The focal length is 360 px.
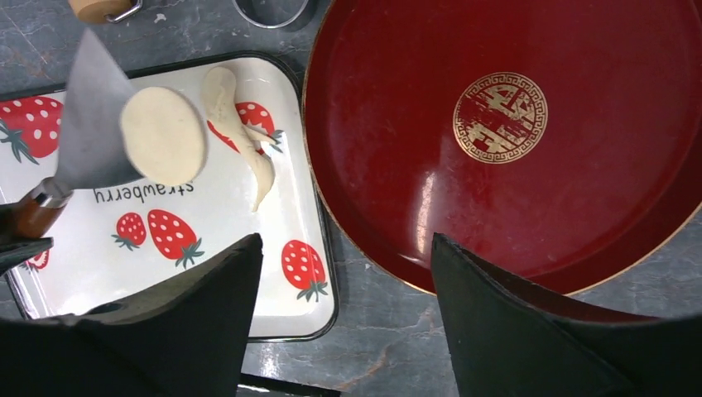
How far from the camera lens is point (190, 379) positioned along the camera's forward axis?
0.08 m

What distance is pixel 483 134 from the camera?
28.2 cm

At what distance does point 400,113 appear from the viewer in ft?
0.94

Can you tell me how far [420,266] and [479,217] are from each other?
0.215 ft

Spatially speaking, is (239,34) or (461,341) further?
(239,34)

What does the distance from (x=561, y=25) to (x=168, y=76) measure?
1.000ft

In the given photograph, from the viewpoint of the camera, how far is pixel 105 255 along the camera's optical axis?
1.201ft

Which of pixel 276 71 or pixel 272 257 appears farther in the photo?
pixel 272 257

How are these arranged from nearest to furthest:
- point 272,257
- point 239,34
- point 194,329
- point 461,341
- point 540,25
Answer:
1. point 194,329
2. point 461,341
3. point 540,25
4. point 239,34
5. point 272,257

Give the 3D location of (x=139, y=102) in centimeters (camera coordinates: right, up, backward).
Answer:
(-11.2, 5.2, -18.9)

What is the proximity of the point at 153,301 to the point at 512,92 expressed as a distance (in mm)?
275

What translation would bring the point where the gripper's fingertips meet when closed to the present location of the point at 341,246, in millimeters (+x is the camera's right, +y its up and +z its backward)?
(-6, -25, -181)

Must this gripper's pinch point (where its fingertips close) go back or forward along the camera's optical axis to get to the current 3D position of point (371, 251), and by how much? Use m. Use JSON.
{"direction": "forward", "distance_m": 0.153}

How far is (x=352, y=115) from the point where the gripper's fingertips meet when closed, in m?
0.17

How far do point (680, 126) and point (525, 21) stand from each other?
13.9 centimetres

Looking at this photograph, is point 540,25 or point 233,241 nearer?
point 540,25

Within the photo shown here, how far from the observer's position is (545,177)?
28.5 cm

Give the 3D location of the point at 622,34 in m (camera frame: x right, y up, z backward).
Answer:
(0.193, 0.117, -0.250)

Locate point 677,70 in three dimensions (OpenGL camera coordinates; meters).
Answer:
(0.233, 0.092, -0.252)

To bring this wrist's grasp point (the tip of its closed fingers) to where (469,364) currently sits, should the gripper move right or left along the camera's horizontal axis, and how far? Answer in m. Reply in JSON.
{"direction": "right", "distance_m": 0.036}

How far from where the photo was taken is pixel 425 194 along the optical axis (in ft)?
0.99

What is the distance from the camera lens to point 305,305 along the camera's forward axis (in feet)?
1.15

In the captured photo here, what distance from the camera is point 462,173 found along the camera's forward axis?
0.963 ft

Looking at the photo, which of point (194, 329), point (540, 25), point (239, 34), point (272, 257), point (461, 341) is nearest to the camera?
point (194, 329)

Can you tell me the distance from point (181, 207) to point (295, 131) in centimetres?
13.7

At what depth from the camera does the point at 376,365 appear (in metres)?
0.36
